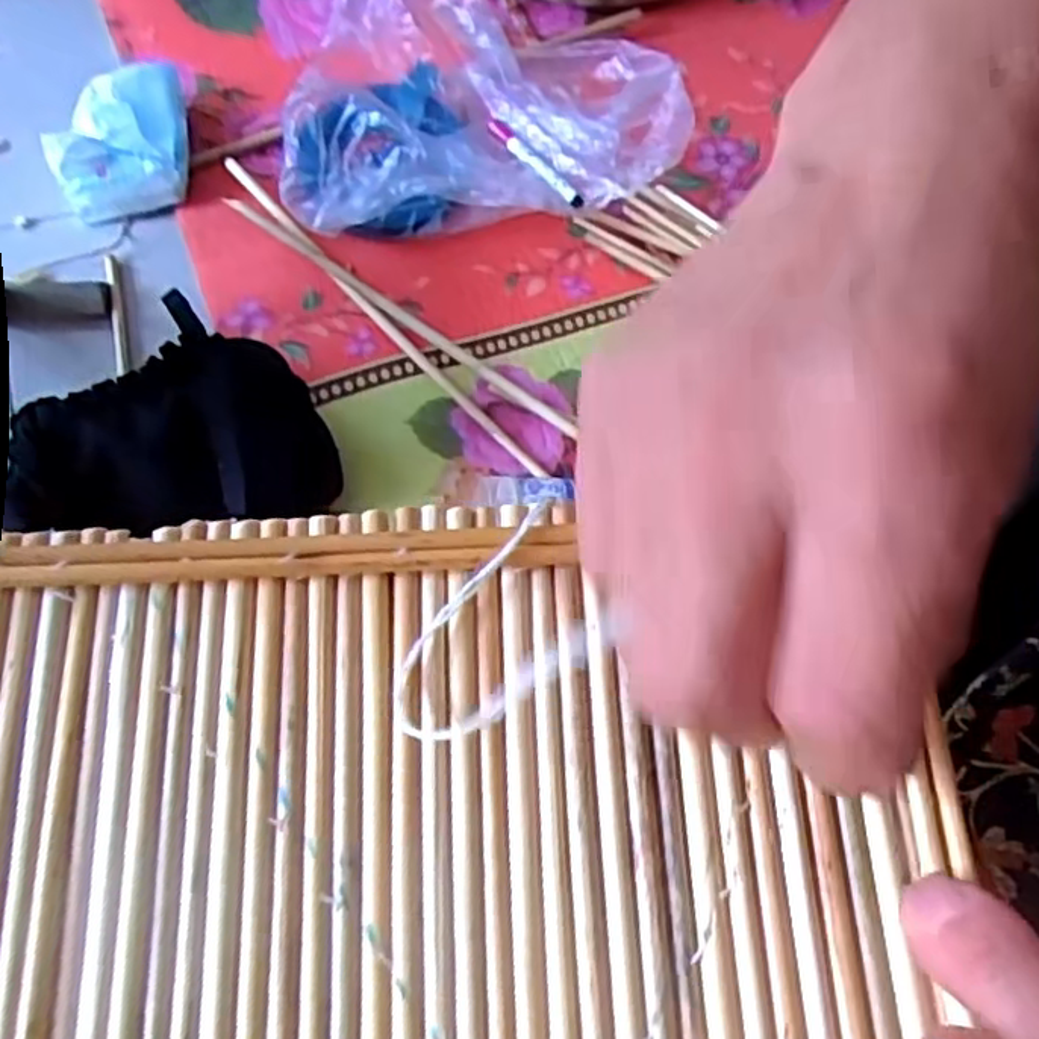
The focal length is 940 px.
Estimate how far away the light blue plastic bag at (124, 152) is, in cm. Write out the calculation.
Edges: (119, 66), (118, 221)
Actual span ≈ 13.2 cm
Span in the image = sqrt((119 - 118)^2 + (221 - 66)^2) = 155 px
Depth = focal length * actual span / span in the image = 940 * 13.2 / 155 = 80.1 cm
